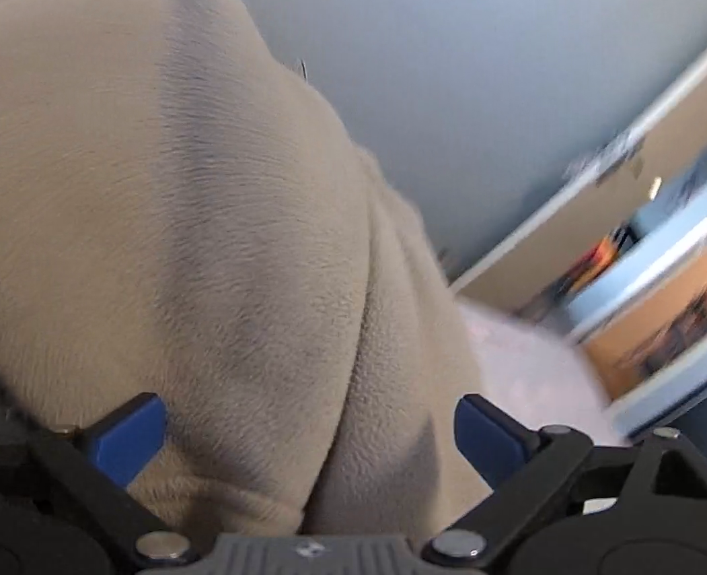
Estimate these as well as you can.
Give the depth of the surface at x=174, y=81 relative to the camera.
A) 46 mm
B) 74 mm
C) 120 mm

C

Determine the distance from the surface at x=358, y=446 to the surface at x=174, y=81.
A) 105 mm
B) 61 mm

A

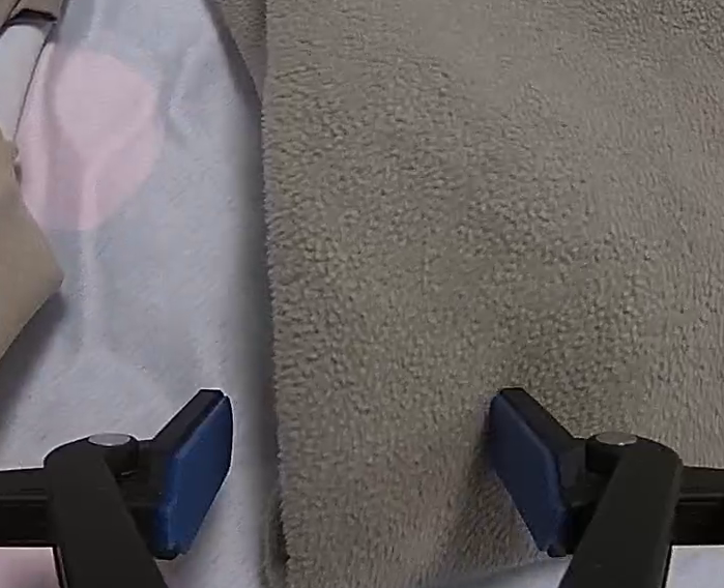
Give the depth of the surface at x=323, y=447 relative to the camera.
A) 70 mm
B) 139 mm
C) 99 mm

B

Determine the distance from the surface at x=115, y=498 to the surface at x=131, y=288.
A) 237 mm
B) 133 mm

B

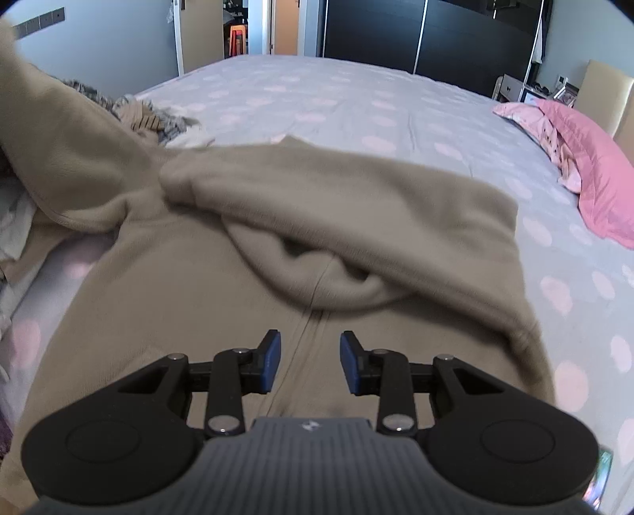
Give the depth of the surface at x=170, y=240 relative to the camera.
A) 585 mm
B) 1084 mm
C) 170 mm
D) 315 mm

D

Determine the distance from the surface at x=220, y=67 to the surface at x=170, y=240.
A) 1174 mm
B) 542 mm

A

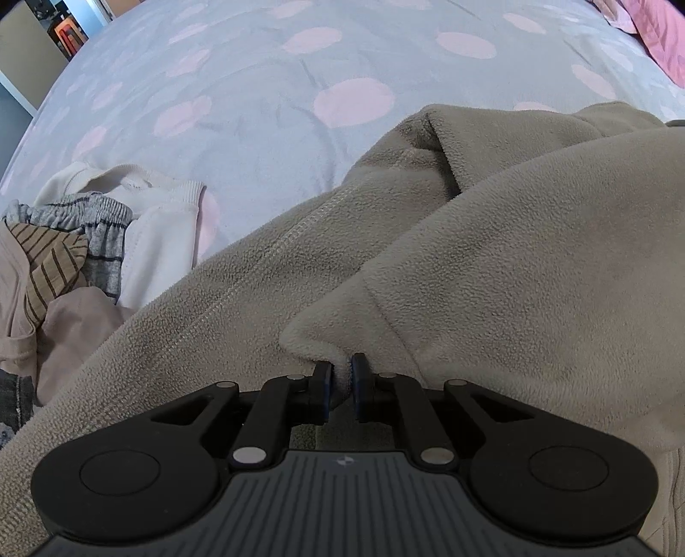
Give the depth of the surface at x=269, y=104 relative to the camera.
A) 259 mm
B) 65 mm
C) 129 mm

A

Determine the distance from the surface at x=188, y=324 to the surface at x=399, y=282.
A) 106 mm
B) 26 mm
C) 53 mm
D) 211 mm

A

